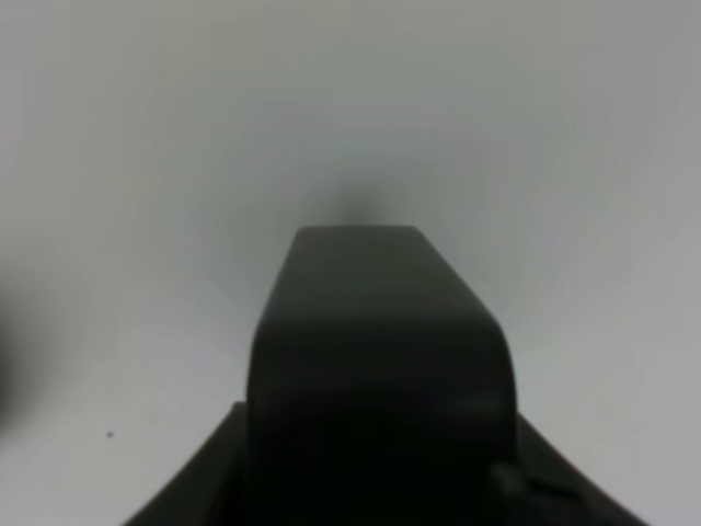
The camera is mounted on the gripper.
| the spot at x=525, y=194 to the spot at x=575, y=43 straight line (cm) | 4.9 |
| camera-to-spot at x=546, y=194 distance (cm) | 21.8 |
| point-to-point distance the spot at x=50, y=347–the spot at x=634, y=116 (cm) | 20.4 |
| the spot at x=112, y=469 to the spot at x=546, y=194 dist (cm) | 17.4 |
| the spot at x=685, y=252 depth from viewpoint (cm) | 22.5 |
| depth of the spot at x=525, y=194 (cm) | 21.8 |
